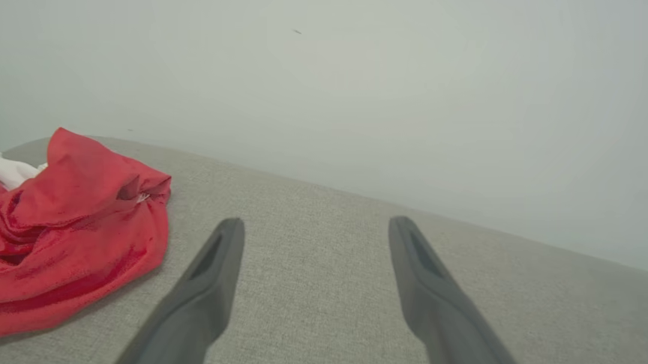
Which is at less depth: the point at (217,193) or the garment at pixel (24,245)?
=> garment at pixel (24,245)
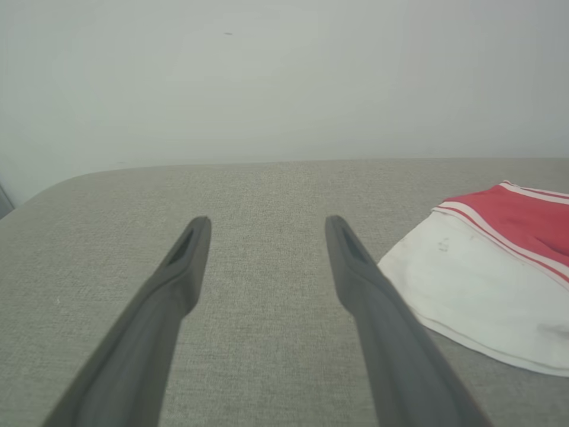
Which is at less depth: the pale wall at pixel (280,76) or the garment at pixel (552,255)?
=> garment
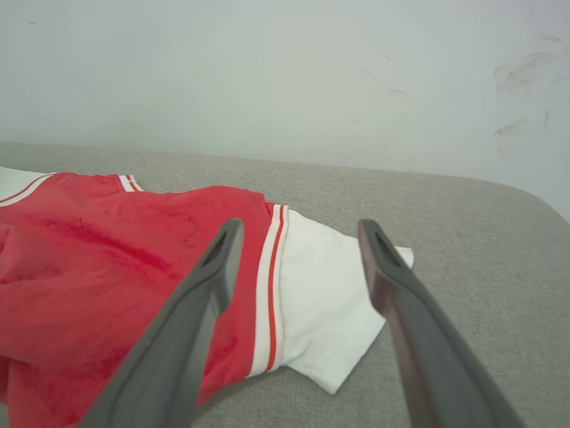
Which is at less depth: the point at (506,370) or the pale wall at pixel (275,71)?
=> point at (506,370)
